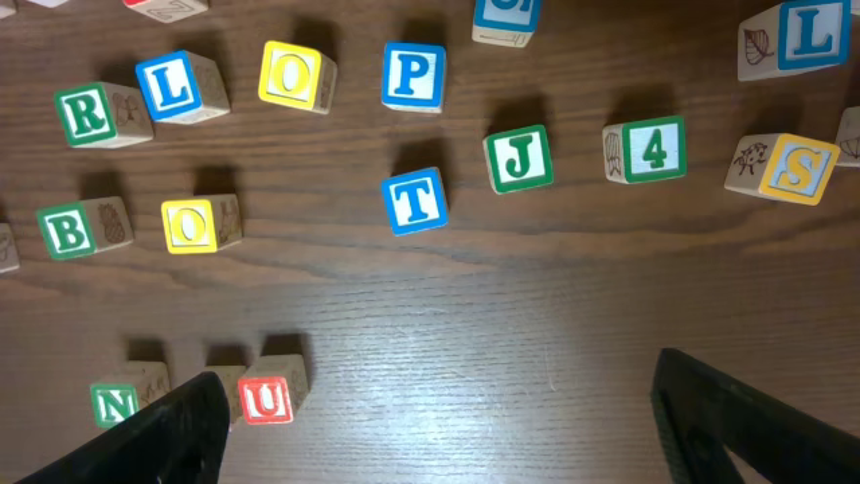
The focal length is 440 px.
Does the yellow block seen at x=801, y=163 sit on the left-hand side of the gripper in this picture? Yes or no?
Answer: No.
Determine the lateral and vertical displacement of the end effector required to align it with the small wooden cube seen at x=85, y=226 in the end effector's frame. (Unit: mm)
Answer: Left by 195 mm / down by 24 mm.
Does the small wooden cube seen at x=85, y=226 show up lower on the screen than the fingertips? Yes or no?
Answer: No.
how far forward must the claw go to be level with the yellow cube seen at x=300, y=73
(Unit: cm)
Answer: Approximately 16.3 cm.
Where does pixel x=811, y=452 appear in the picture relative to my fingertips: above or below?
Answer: Below.
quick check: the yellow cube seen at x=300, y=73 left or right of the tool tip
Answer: Left.
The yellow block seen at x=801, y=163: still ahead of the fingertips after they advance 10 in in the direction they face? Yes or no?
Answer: No.
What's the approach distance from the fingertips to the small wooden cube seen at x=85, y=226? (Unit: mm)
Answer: Approximately 153 mm.
